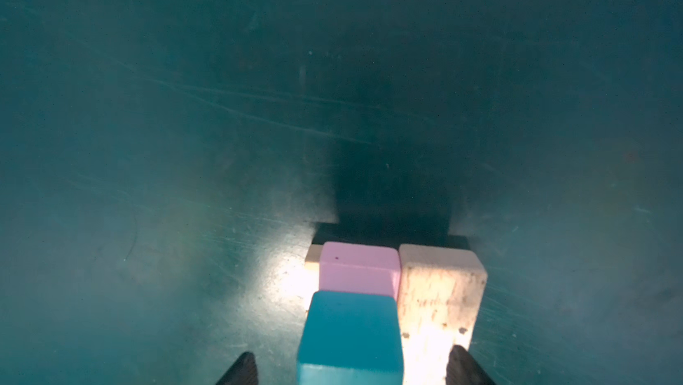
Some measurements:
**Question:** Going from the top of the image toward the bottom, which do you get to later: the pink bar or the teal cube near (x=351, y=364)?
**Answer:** The teal cube

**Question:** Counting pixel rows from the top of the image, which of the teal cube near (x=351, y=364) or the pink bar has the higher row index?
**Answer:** The teal cube

